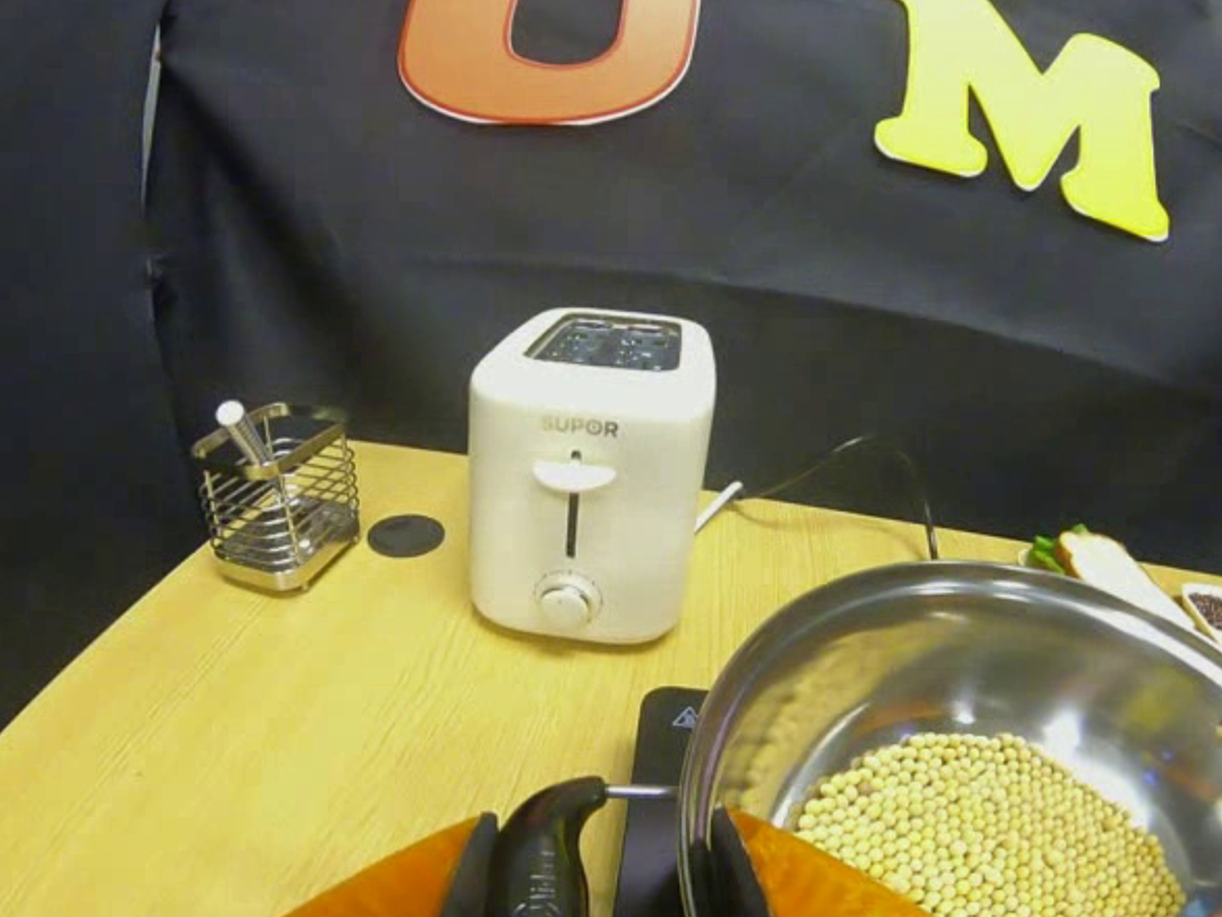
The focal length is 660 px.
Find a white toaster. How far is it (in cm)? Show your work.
Location: (595, 385)
Opposite edges: (470, 462), (701, 487)
Size in pixels = √((701 − 470)² + (487 − 462)²) = 232 px
Actual size ≈ 11.3 cm
Depth = focal length × actual size ÷ size in pixels = 660 × 11.3 ÷ 232 = 32.1 cm
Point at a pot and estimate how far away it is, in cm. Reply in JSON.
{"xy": [936, 645], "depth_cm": 24.0}
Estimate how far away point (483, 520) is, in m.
0.331
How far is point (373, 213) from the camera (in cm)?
54.6
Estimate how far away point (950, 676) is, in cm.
24.4
